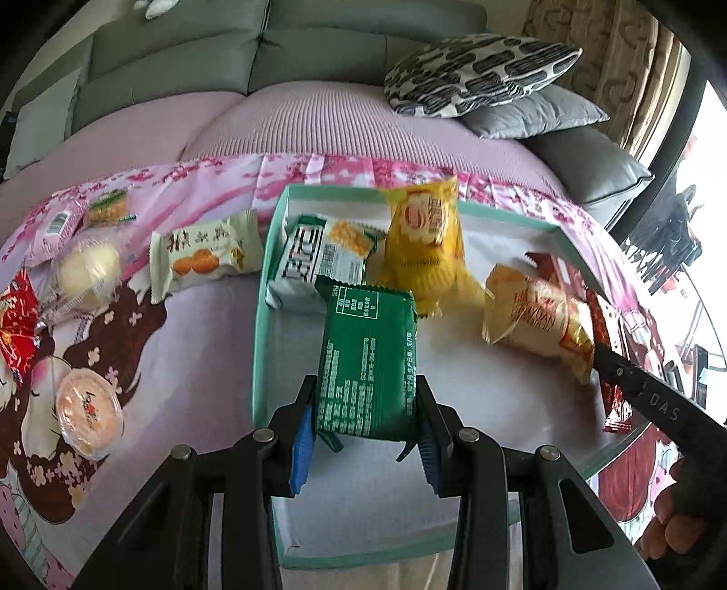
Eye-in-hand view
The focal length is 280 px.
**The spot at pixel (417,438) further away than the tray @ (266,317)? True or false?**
false

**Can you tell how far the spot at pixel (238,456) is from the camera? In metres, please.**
0.066

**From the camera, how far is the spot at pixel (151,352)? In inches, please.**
5.1

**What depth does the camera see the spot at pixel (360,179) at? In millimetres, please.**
263

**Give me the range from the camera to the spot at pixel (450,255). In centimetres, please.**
15.1

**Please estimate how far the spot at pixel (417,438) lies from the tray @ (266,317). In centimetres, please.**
9.2

